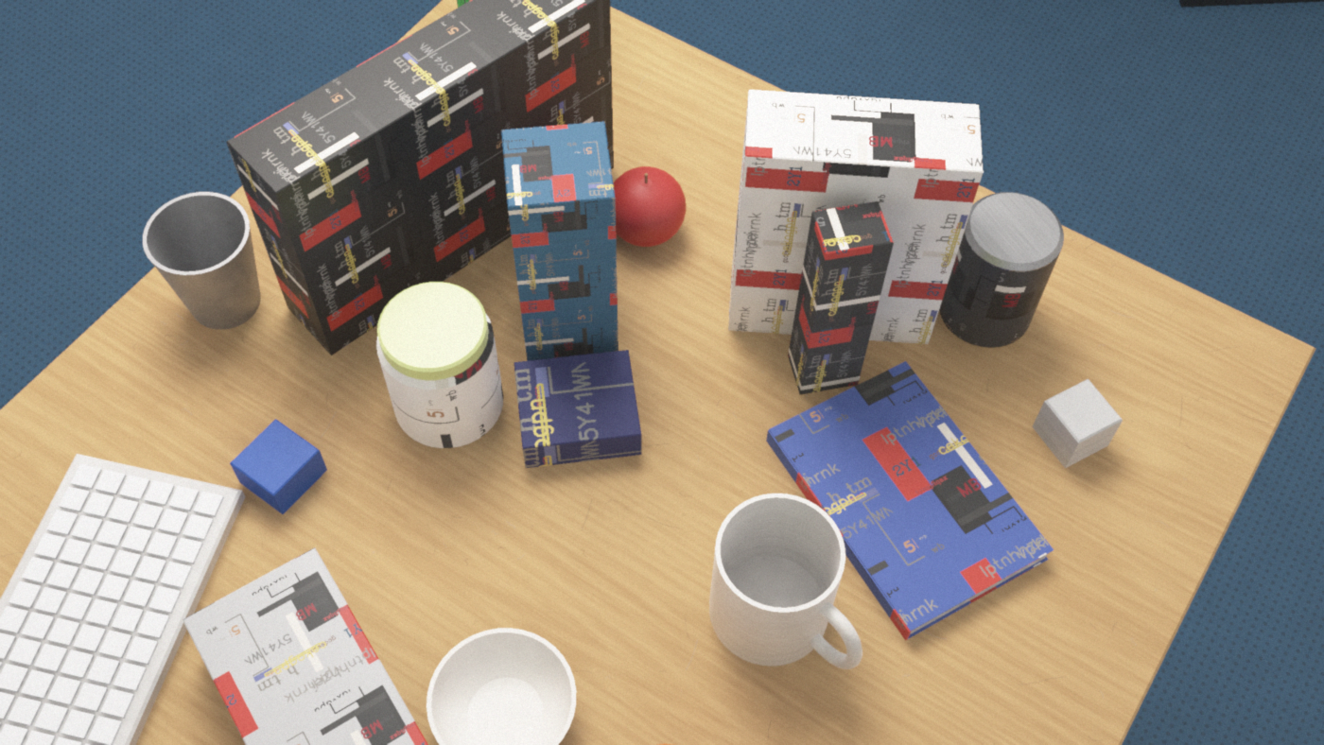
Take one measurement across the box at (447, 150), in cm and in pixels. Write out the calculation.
Real span ~ 30.2 cm
Opposite edges: (268, 254), (611, 56)
Span in the image = sqrt((611 - 268)**2 + (254 - 56)**2) = 396 px
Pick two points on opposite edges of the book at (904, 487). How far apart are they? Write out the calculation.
Real span ~ 18.5 cm
Opposite edges: (839, 394), (980, 596)
Span in the image = sqrt((980 - 839)**2 + (596 - 394)**2) = 246 px
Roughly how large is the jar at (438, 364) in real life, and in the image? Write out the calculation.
Real span ~ 12.6 cm
Opposite edges: (425, 282), (452, 447)
Span in the image = sqrt((452 - 425)**2 + (447 - 282)**2) = 167 px
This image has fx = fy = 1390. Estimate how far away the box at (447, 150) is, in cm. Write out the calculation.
Distance = focal length * real span / span in the image = 1390 * 30.2 / 396 = 106.0 cm
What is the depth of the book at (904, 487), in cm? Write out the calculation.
Distance = focal length * real span / span in the image = 1390 * 18.5 / 246 = 104.5 cm
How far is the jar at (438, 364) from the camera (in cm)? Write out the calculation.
Distance = focal length * real span / span in the image = 1390 * 12.6 / 167 = 104.9 cm
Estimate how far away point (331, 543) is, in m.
1.00
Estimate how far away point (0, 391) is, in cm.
194.7
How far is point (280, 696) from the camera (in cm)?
88.1
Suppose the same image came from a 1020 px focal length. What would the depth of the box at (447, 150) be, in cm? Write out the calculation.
Distance = focal length * real span / span in the image = 1020 * 30.2 / 396 = 77.8 cm
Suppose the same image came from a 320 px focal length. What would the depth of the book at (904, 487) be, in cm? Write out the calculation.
Distance = focal length * real span / span in the image = 320 * 18.5 / 246 = 24.1 cm
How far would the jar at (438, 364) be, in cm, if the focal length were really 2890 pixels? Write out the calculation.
Distance = focal length * real span / span in the image = 2890 * 12.6 / 167 = 218.0 cm
